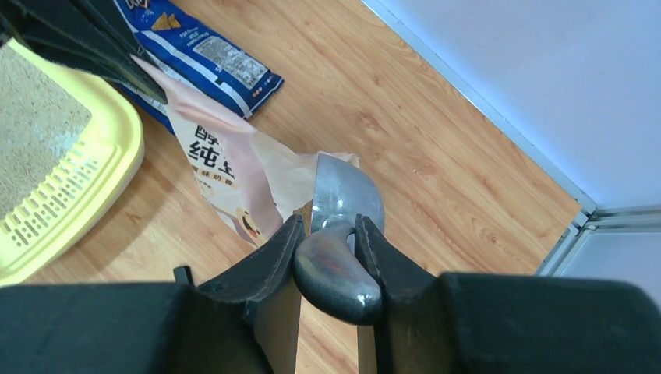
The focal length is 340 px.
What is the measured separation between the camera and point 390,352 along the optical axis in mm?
61

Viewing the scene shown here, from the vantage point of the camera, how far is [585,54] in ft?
1.345

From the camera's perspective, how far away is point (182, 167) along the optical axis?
1.613 ft

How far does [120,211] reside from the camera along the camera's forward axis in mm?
472

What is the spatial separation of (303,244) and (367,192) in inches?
3.21

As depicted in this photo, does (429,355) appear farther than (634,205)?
No

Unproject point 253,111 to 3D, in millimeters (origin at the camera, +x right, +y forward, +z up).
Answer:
(-112, 509, 112)

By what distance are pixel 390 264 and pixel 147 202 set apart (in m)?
0.477

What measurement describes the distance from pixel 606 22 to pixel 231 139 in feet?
1.416

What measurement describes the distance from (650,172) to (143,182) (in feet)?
2.364

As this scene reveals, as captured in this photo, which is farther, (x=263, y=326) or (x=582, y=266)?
(x=582, y=266)

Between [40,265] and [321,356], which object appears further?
[321,356]

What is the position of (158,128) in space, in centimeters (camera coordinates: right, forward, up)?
(-24.9, 49.3, 8.3)

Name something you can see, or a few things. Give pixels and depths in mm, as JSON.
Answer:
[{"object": "metal scoop", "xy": [347, 195], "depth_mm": 172}]

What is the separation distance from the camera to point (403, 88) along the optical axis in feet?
1.818

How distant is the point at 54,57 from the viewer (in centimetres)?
20.8

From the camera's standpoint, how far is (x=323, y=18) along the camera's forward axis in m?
0.557

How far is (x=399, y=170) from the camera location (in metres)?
0.532
